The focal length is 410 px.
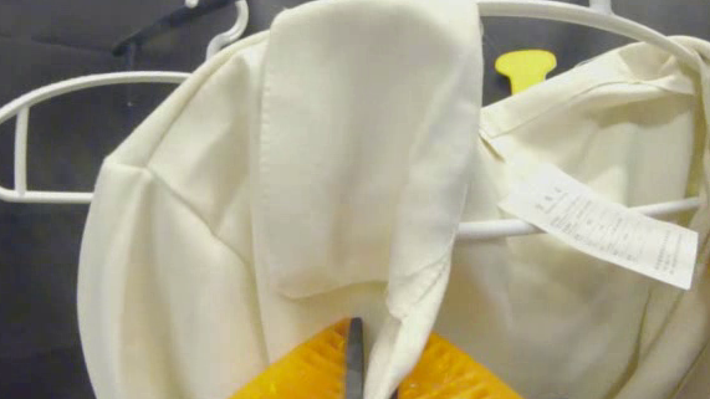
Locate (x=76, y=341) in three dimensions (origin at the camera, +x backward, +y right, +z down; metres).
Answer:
(-0.680, -0.611, 0.404)

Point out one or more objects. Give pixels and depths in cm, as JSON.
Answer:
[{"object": "shirt", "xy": [270, 189], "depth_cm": 10.9}]

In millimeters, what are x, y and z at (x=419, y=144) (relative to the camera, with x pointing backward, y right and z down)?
(-102, 17, -16)

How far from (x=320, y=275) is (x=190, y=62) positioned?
37.54 inches

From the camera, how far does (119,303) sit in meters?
0.107

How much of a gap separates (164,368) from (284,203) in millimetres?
83

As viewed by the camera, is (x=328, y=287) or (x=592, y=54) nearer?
(x=328, y=287)

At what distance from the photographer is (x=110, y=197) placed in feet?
0.368

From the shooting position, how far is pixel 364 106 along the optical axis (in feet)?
0.353

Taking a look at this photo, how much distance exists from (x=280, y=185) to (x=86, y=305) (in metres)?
0.092

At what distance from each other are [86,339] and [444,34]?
172mm

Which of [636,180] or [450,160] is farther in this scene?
[636,180]

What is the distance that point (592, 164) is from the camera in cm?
17.9

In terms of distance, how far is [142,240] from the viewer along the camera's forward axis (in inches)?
4.38

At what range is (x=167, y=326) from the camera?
0.118 m

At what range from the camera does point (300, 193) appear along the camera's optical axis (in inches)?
4.32

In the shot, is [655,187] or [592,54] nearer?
[655,187]

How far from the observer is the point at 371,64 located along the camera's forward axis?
4.09 inches
